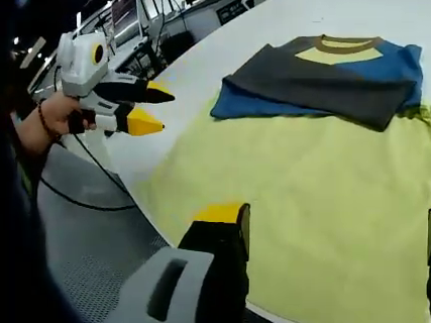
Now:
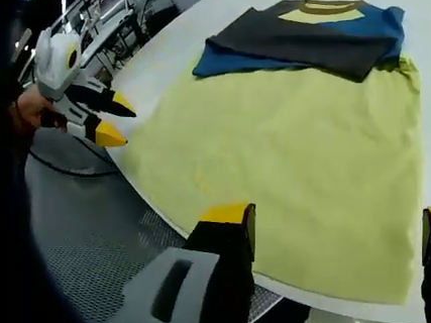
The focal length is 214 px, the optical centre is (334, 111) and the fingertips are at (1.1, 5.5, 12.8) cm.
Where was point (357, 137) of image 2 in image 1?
[379, 190]
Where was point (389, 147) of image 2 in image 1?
[410, 200]
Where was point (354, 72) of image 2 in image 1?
[376, 121]
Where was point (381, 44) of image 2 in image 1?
[401, 90]
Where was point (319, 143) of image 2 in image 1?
[342, 197]
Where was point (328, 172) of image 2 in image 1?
[351, 226]
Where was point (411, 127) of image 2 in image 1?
out of view
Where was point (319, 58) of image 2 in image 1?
[340, 105]
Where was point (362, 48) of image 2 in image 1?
[383, 95]
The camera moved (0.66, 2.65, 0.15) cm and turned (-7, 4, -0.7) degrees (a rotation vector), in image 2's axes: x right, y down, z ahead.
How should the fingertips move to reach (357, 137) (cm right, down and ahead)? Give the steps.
Same point in image 1: (379, 190)
Lens distortion: too large to triangulate
Estimated depth ≈ 19.0 cm
Right of the camera = (x − centre x) × depth / focal length = (357 − 334) × 19.0 / 214 = 2.0 cm
Down from the camera = (y − centre y) × depth / focal length = (137 − 111) × 19.0 / 214 = 2.3 cm
Offset = (right, down, depth) − fingertips = (2.0, 2.3, 19.0) − (1.1, 5.5, 12.8) = (0.9, -3.2, 6.2) cm
Is that point where the fingertips would close? no
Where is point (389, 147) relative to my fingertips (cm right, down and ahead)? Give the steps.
Same point in image 1: (410, 200)
Lens distortion: too large to triangulate
Estimated depth ≈ 17.9 cm
Right of the camera = (x − centre x) × depth / focal length = (389 − 334) × 17.9 / 214 = 4.6 cm
Down from the camera = (y − centre y) × depth / focal length = (147 − 111) × 17.9 / 214 = 3.0 cm
Offset = (right, down, depth) − fingertips = (4.6, 3.0, 17.9) − (1.1, 5.5, 12.8) = (3.5, -2.5, 5.1) cm
Is that point where the fingertips would close? no
